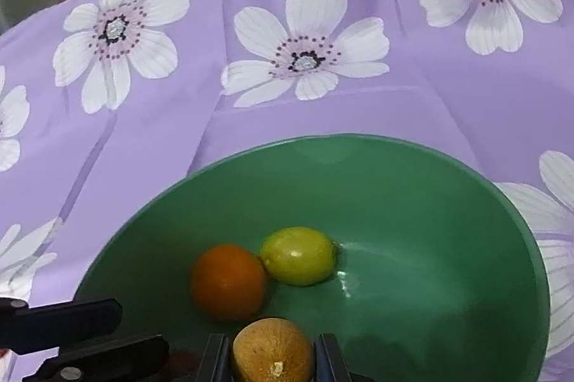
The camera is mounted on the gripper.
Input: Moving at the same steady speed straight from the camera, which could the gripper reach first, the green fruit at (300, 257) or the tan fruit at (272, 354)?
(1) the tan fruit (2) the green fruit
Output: 1
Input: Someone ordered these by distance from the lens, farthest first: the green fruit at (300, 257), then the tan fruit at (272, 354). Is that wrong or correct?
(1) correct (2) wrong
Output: 1
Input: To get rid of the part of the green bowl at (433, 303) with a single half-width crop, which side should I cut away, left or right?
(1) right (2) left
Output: 1
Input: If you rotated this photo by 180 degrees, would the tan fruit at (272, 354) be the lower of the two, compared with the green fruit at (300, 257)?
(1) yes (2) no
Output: 2
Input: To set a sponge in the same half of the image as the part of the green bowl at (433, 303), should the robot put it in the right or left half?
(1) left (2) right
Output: 2
